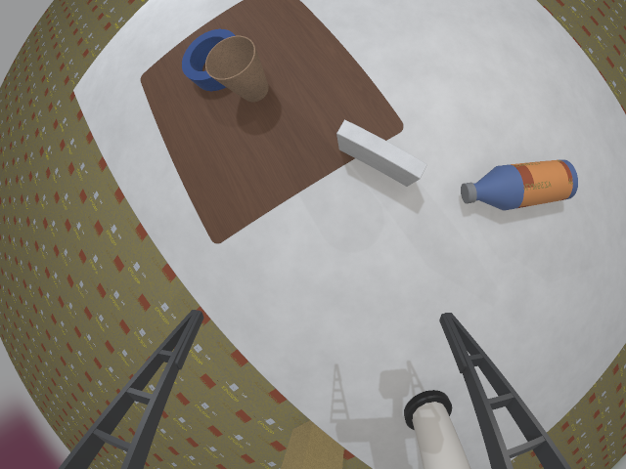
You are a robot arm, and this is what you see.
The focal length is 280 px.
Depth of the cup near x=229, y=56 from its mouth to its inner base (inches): 4.4 inches
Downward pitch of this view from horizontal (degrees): 82 deg
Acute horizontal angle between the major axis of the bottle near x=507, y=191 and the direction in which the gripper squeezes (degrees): 10 deg
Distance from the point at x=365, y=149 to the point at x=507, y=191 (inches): 8.4 inches
